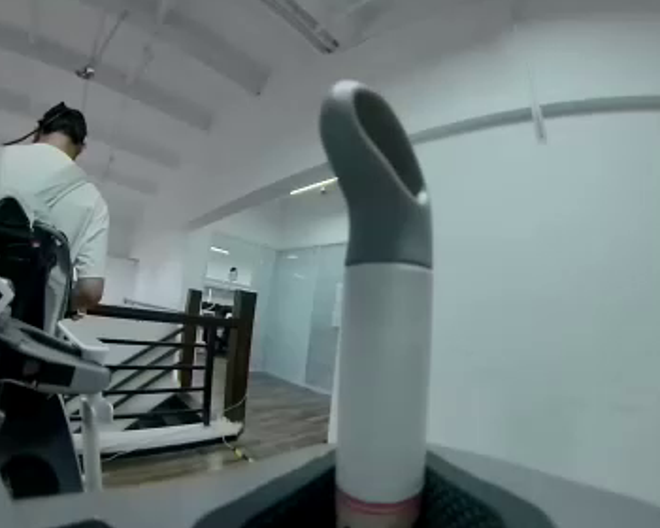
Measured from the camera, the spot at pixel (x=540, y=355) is 2.7ft away.
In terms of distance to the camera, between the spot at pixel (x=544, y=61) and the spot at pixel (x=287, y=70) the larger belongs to the spot at pixel (x=287, y=70).
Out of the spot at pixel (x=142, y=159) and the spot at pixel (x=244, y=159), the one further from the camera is the spot at pixel (x=142, y=159).
